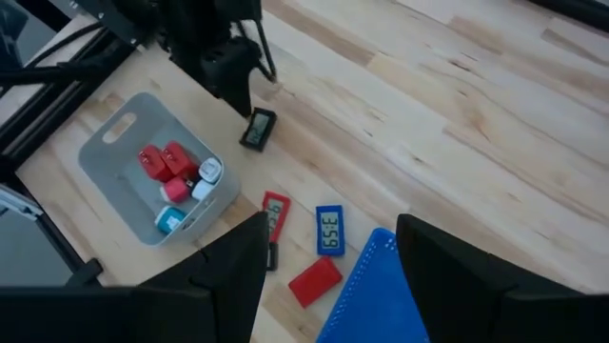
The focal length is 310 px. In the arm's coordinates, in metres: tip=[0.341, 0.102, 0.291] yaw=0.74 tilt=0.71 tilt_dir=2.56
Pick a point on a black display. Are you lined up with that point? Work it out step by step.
Black display: at (258, 129)
Where the gripper would land, going straight down: (361, 259)
Gap right in the picture ≈ -0.144 m
Gap up in the picture ≈ 0.192 m
Picture right, in the arm's axes = (cos(yaw), sin(yaw)) = (cos(0.74), sin(0.74)) = (0.738, 0.674)
Picture up, in the arm's axes = (-sin(yaw), cos(yaw)) = (-0.674, 0.738)
Move = gap right × picture right + gap up × picture up = -0.144 × (0.738, 0.674) + 0.192 × (-0.674, 0.738) = (-0.236, 0.045) m
New position = tip + move = (0.341, 0.102) + (-0.236, 0.045) = (0.105, 0.147) m
Length of the move = √((-0.236)² + 0.045²) = 0.240 m
Lined up (within 0.02 m)? 0.240 ≥ 0.02, so no
